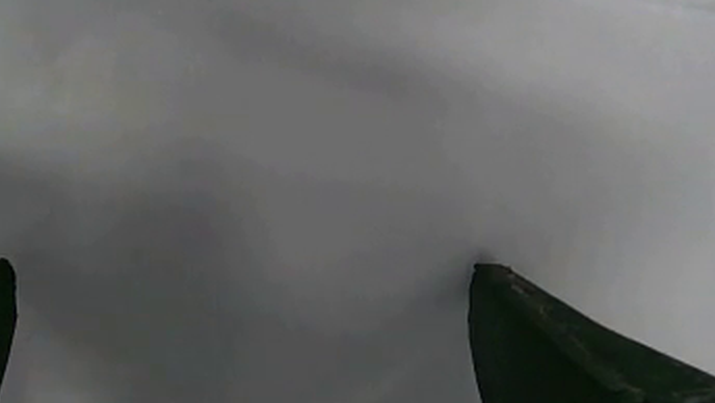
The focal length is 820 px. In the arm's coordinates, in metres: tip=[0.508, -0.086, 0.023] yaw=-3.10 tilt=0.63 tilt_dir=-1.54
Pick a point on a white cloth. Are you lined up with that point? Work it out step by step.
White cloth: at (252, 5)
Where the gripper would land if it went straight down: (238, 269)
Gap right in the image ~ 0.003 m
Gap up in the image ~ 0.049 m
Image right, in the arm's axes = (cos(yaw), sin(yaw)) = (cos(-3.10), sin(-3.10)) = (-0.999, -0.042)
Image up, in the arm's axes = (-sin(yaw), cos(yaw)) = (0.042, -0.999)
Move = gap right * image right + gap up * image up = 0.003 * (-0.999, -0.042) + 0.049 * (0.042, -0.999) = (-0.001, -0.049) m
New position = tip + move = (0.508, -0.086) + (-0.001, -0.049) = (0.507, -0.135) m
Distance to move = sqrt((-0.001)**2 + (-0.049)**2) = 0.049 m
Lined up (within 0.02 m)? 0.049 >= 0.02, so no
